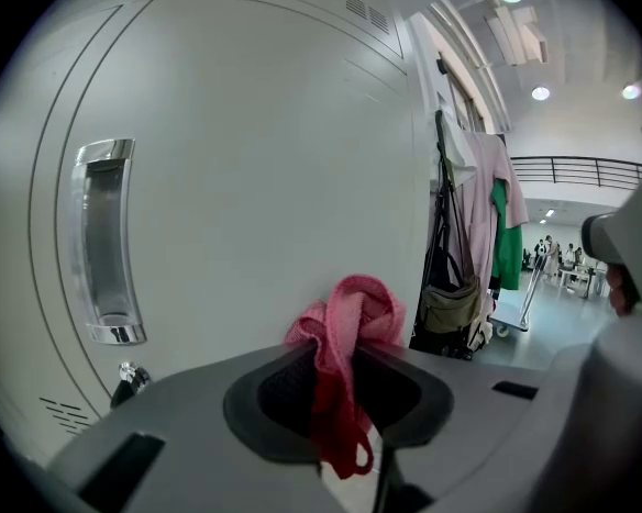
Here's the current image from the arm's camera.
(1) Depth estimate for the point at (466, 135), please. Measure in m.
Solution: Around 0.525 meters
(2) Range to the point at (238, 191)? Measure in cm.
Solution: Around 7.8 centimeters
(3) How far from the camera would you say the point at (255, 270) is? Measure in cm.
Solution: Around 8.9 centimeters
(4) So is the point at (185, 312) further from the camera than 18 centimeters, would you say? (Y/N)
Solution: N
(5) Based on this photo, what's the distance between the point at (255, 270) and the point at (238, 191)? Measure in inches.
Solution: Around 1.7 inches
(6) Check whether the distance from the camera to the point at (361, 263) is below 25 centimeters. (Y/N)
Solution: Y
